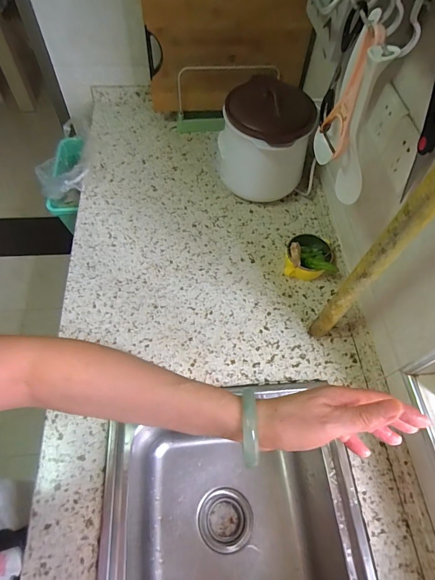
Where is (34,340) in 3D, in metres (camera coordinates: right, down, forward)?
(-0.175, 0.048, 0.331)

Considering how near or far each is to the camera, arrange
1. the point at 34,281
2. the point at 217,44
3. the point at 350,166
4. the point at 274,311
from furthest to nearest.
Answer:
the point at 34,281 → the point at 217,44 → the point at 274,311 → the point at 350,166

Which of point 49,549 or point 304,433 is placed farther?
point 49,549

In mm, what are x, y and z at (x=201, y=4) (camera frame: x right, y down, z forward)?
(-35, -625, 760)

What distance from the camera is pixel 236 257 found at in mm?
786

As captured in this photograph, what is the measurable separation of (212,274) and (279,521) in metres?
0.531

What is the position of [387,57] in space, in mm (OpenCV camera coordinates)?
(168, -229, 343)

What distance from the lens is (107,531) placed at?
20.58 inches

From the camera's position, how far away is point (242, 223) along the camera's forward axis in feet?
2.746

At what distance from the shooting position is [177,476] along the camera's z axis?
0.735m

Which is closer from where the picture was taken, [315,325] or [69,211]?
[315,325]

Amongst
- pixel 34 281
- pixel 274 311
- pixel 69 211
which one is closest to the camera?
pixel 274 311

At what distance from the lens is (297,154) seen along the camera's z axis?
75.7 centimetres

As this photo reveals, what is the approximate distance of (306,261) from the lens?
73.1 cm

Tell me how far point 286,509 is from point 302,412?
573 mm

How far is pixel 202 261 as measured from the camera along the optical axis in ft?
2.549

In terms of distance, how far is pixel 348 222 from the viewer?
74.9 centimetres

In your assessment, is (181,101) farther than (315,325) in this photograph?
Yes

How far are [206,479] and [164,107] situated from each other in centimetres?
95.4

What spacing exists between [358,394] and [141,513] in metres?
0.600

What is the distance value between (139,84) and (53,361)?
37.66 inches

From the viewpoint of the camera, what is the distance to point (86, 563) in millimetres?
501

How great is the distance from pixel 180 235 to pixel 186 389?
21.43 inches
